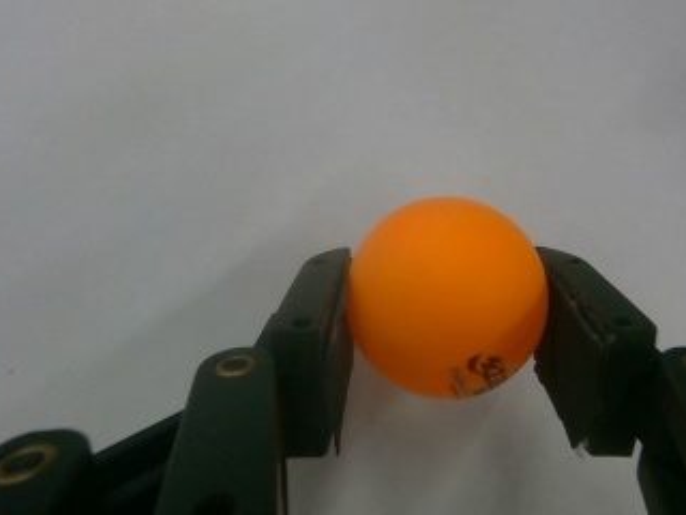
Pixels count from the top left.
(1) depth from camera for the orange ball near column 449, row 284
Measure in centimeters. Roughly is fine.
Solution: 7 centimeters
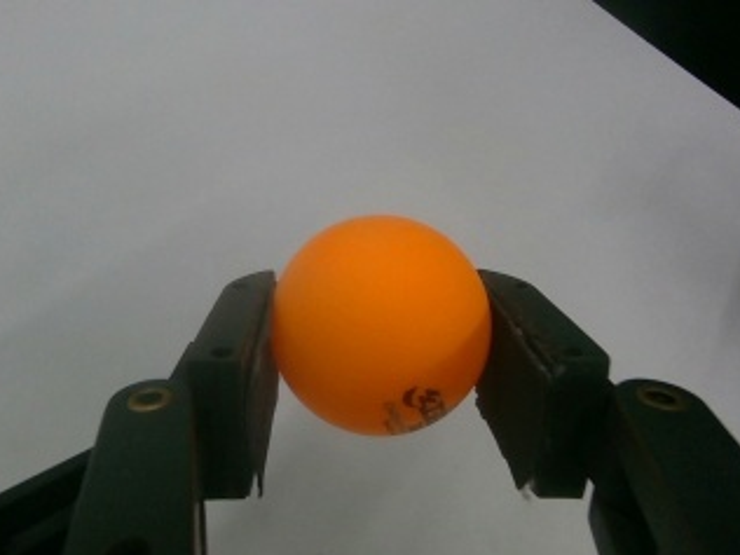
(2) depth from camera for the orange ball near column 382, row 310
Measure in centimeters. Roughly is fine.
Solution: 7 centimeters
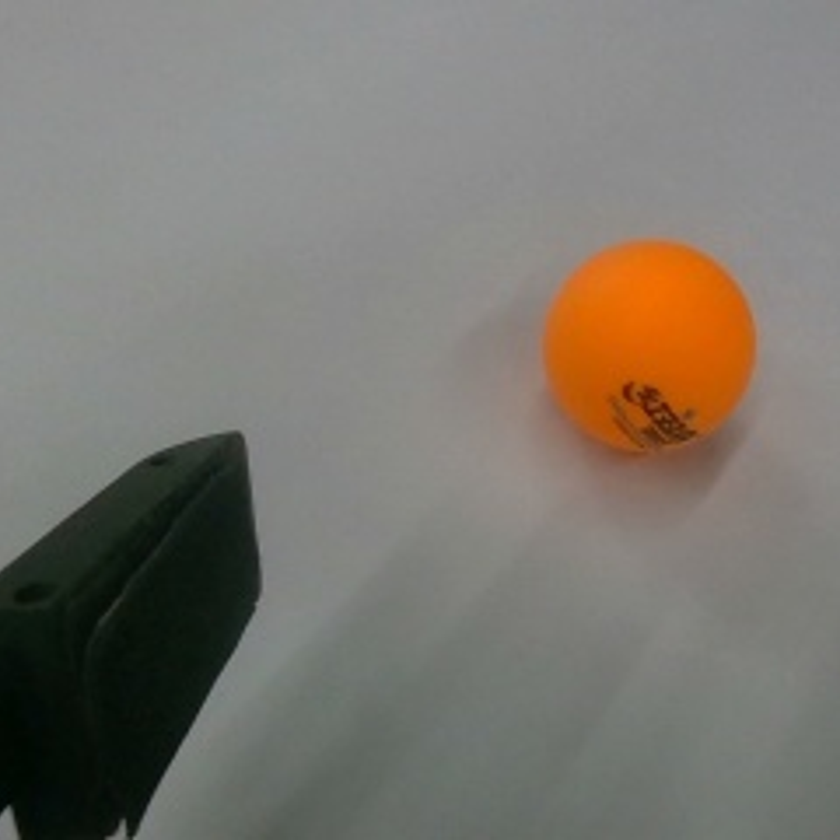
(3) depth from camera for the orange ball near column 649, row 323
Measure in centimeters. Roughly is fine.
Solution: 13 centimeters
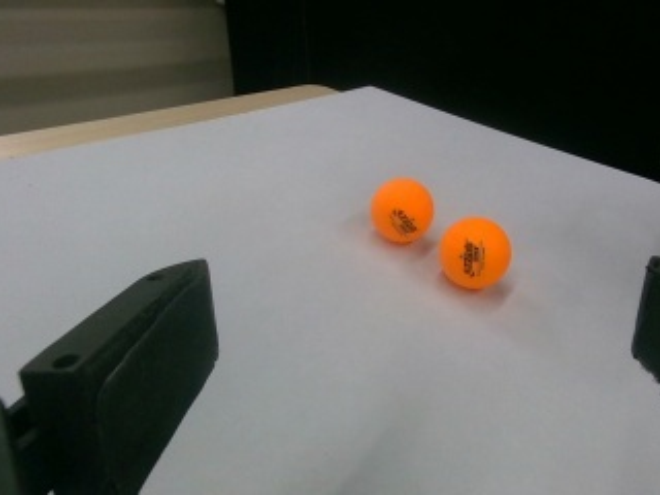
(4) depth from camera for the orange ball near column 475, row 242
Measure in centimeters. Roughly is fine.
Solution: 24 centimeters
